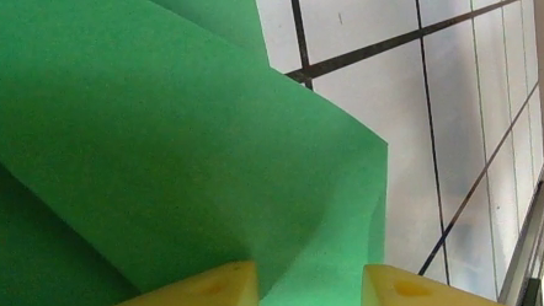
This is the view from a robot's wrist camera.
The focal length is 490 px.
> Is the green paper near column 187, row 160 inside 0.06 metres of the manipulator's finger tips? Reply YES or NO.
YES
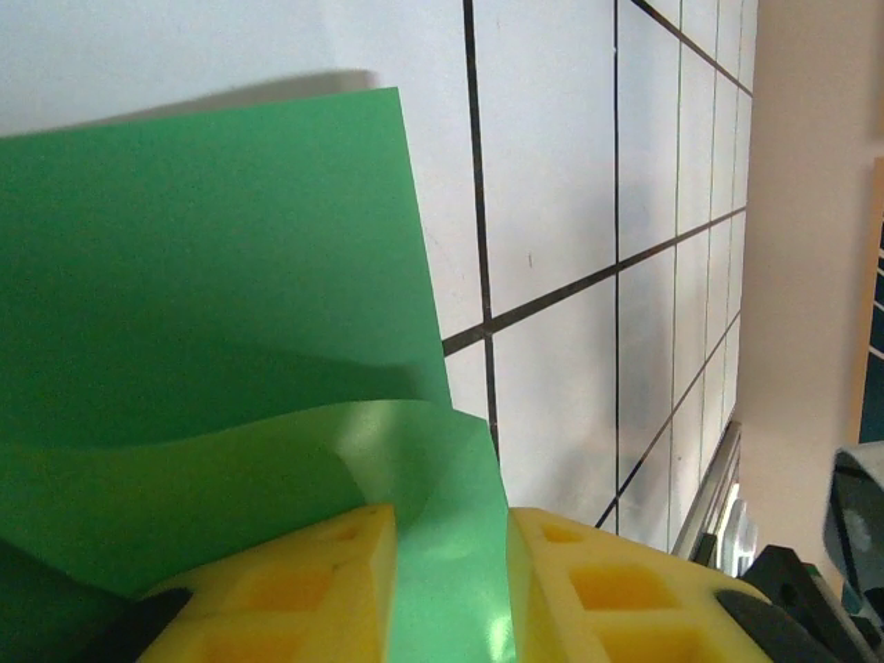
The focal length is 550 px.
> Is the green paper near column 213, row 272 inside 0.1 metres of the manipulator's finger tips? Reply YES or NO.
YES
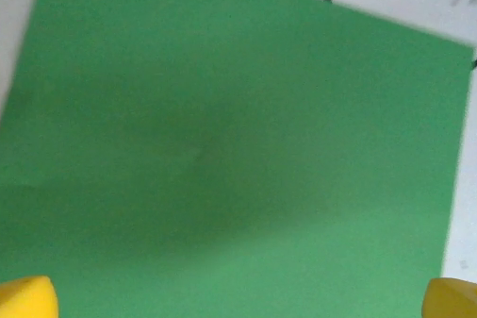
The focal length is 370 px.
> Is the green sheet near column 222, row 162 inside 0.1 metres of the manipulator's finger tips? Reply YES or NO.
YES
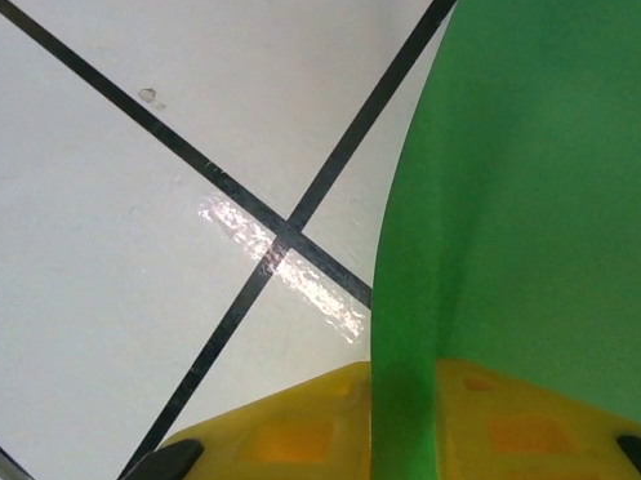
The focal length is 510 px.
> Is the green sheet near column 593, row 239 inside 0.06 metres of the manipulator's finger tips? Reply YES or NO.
YES
